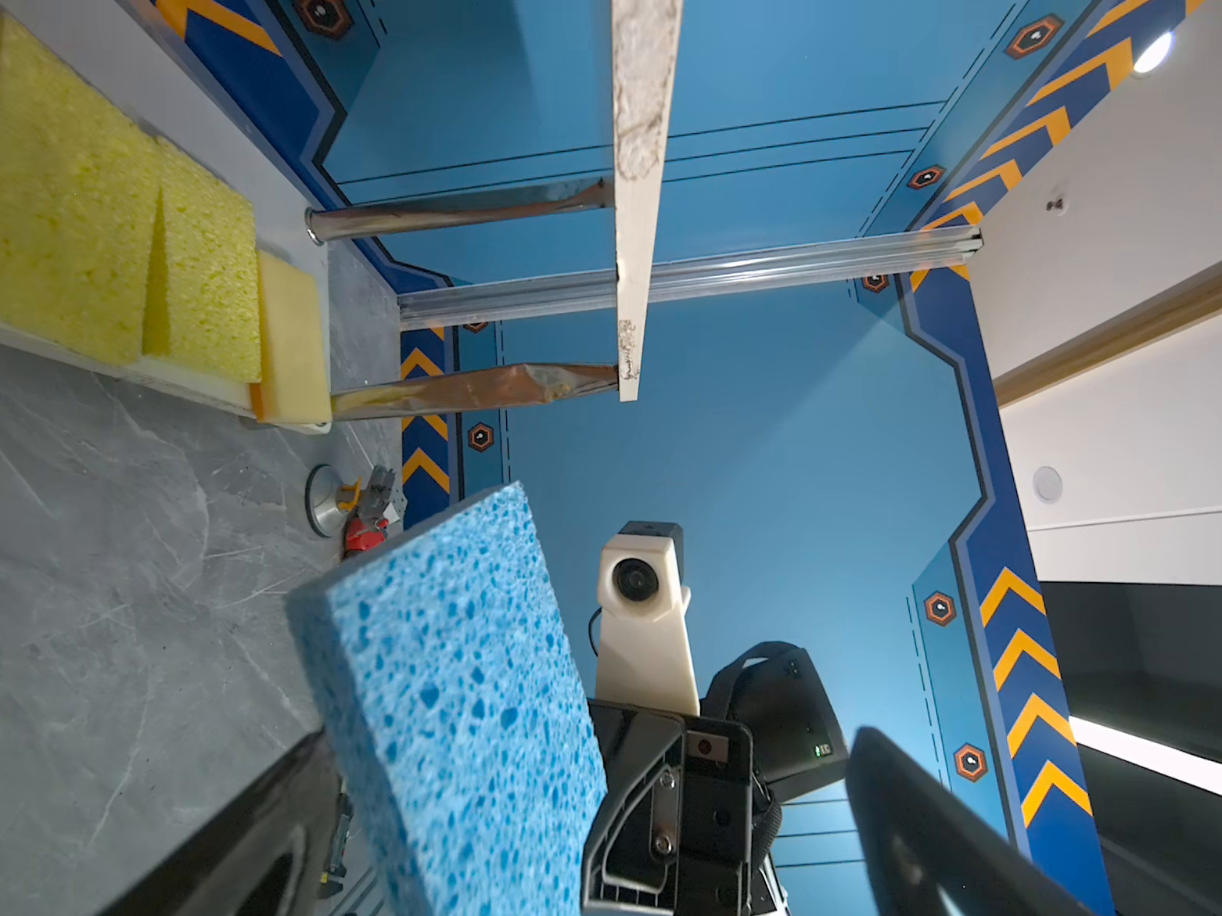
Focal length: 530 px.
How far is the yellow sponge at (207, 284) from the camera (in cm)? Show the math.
True span ≈ 12.3 cm
Endpoints: (201, 371), (216, 178)
Span in the image = √((216 − 201)² + (371 − 178)²) = 194 px
Depth = focal length × true span / span in the image = 530 × 12.3 / 194 = 33.6 cm
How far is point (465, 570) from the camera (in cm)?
11.6
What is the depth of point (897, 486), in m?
0.814
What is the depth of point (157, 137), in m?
0.313
